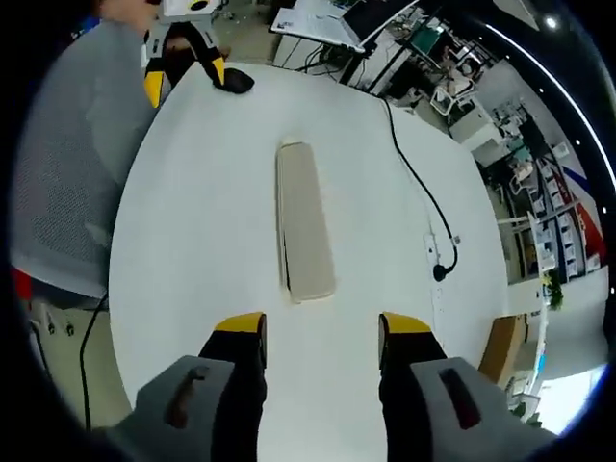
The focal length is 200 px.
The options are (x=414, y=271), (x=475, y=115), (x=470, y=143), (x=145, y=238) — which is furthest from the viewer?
(x=470, y=143)

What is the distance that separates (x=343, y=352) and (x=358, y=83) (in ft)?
7.67

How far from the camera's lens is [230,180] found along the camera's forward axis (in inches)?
11.19

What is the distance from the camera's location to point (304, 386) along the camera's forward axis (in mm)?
222

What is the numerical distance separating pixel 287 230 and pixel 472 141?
11.777ft

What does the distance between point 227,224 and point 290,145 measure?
6.53 inches

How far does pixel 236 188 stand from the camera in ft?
0.93

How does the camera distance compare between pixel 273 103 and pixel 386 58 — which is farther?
pixel 386 58

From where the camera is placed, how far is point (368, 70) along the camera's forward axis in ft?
5.24

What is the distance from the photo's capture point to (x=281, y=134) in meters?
0.35

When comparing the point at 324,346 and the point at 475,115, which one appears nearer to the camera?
the point at 324,346

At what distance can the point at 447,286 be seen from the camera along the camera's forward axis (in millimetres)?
387

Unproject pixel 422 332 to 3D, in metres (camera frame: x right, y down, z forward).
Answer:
(0.050, 0.052, 0.079)

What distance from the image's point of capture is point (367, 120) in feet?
1.53

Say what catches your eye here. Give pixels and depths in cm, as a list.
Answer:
- case (304, 219): 26.4 cm

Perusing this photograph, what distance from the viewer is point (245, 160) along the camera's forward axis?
30.4 cm

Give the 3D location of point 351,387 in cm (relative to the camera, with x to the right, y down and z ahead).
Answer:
(5.3, 25.5, 24.3)

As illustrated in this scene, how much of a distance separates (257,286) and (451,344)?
0.45m
